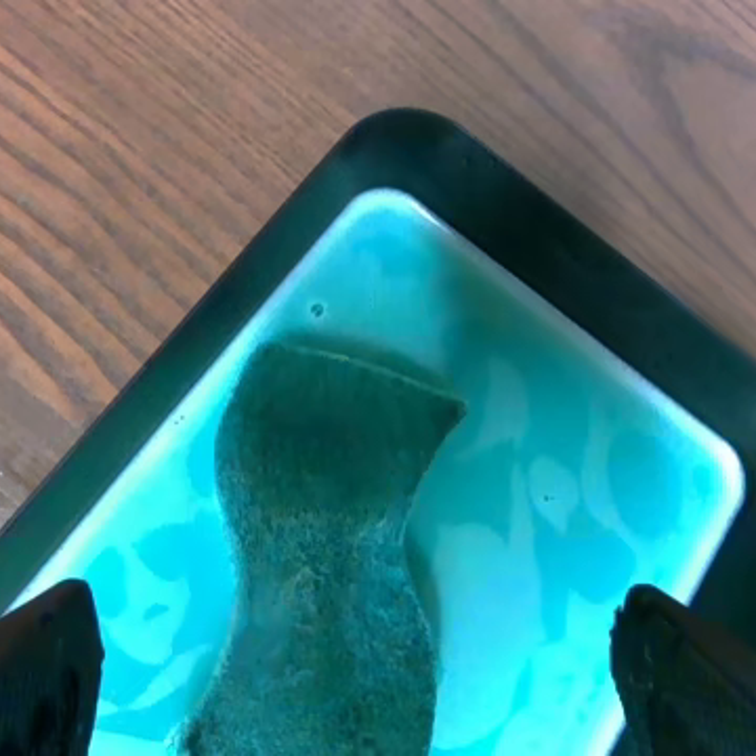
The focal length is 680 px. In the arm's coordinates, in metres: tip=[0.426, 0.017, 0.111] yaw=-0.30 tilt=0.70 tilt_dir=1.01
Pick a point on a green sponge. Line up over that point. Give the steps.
Green sponge: at (337, 427)
Spot straight below the gripper: (285, 577)
Gap right in the picture ≈ 0.013 m
Gap up in the picture ≈ 0.040 m
Picture right, in the arm's axes = (cos(yaw), sin(yaw)) = (cos(-0.30), sin(-0.30)) = (0.955, -0.296)
Picture up, in the arm's axes = (-sin(yaw), cos(yaw)) = (0.296, 0.955)
Move = gap right × picture right + gap up × picture up = 0.013 × (0.955, -0.296) + 0.040 × (0.296, 0.955) = (0.024, 0.034) m
Goal = tip + move = (0.426, 0.017) + (0.024, 0.034) = (0.450, 0.051) m
Distance to move = √(0.024² + 0.034²) = 0.042 m
Lined up to begin with (within 0.02 m)? 0.042 ≥ 0.02, so no
